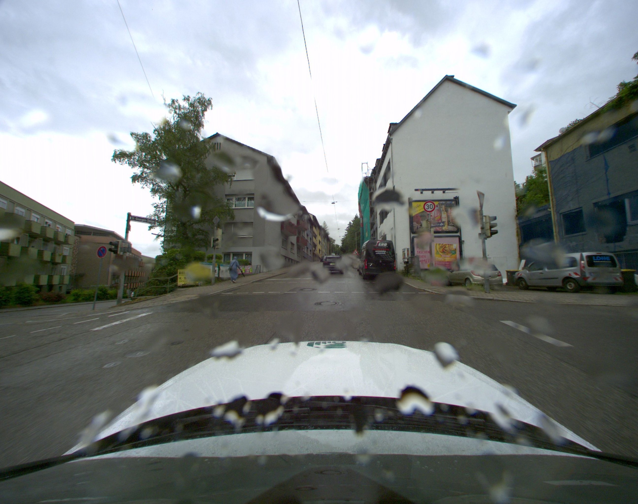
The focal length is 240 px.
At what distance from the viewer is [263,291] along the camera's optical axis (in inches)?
411

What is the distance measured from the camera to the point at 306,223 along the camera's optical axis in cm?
4914

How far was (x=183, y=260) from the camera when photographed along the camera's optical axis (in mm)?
13414

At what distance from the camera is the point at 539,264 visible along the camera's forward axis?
11.3 m

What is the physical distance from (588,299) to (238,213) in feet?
75.6

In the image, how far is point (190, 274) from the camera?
12.9 metres

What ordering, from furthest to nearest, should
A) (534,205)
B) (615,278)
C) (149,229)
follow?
(149,229) > (534,205) > (615,278)

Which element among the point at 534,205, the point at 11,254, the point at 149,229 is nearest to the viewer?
the point at 534,205

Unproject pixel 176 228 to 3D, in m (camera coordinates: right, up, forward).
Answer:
(-13.16, 1.95, 21.36)

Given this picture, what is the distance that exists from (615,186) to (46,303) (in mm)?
41831

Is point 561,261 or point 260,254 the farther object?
point 260,254

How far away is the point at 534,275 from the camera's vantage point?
12687mm

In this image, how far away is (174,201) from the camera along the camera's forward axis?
18.7m

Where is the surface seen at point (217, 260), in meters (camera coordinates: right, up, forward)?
(-7.08, -0.67, 15.96)

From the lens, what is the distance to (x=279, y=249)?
27.5m

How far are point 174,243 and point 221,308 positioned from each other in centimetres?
1489

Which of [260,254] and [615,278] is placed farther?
[260,254]

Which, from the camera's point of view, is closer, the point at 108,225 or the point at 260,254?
the point at 108,225

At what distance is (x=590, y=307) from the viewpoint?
628cm

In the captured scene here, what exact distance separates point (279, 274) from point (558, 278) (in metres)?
17.7

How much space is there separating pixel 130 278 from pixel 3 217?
44.9 m

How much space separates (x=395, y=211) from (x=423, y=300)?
45.7 feet

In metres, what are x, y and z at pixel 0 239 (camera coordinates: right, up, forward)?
(-30.37, 1.00, 22.47)
